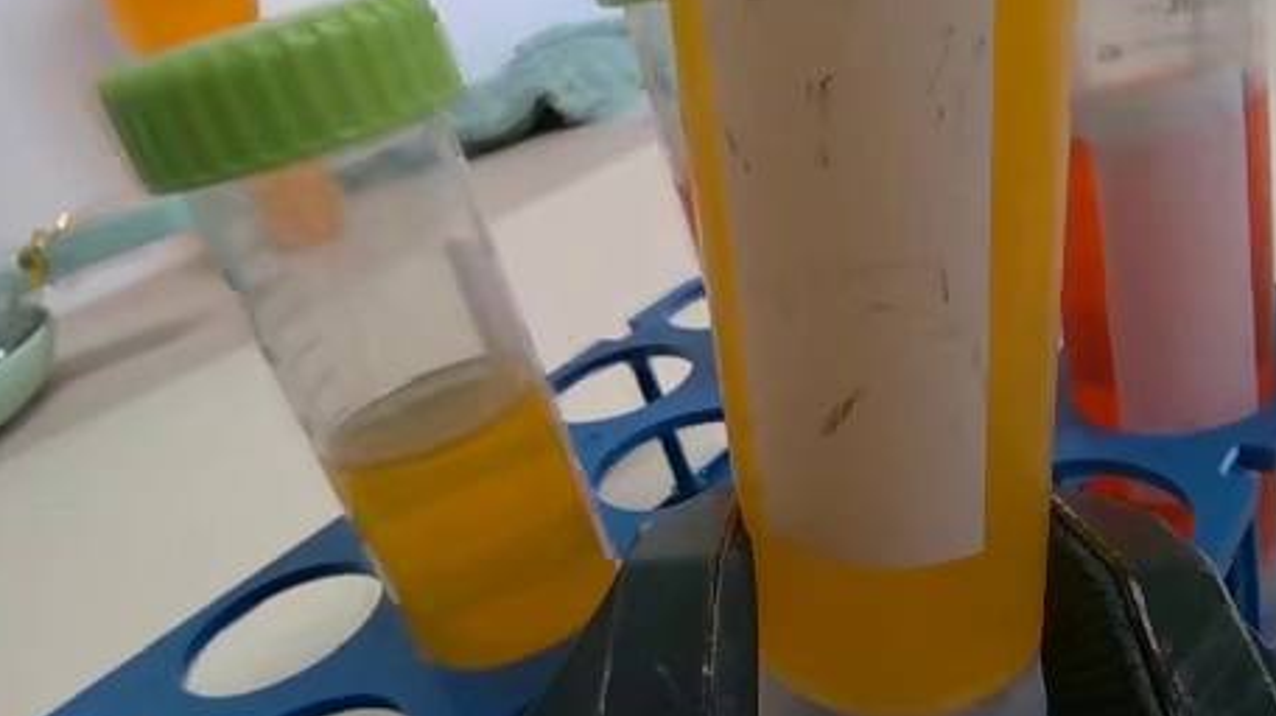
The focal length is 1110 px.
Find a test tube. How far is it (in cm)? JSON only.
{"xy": [211, 138], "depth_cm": 10.1}
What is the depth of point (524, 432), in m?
0.130
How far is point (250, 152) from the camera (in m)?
0.102
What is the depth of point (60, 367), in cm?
46.1
